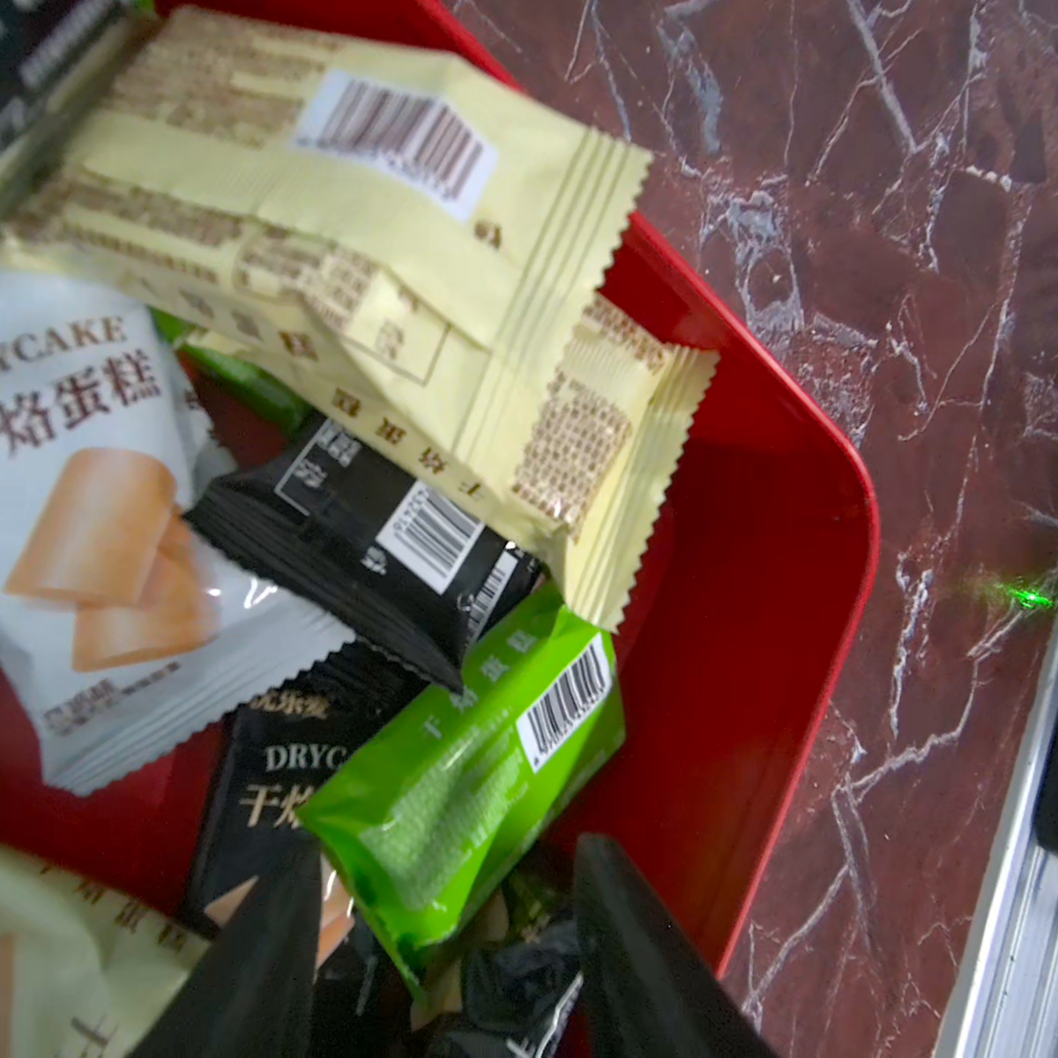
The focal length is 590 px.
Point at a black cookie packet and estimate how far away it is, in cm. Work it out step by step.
Position in the image: (328, 519)
Edges: (250, 470), (488, 625)
Apparent span = sqrt((488 - 250)**2 + (625 - 470)**2) = 284 px
Real span ~ 4.9 cm
Distance = focal length * real span / apparent span = 590 * 4.9 / 284 = 10.2 cm
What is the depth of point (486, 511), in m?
0.10
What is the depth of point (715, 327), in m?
0.10
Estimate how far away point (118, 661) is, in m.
0.09
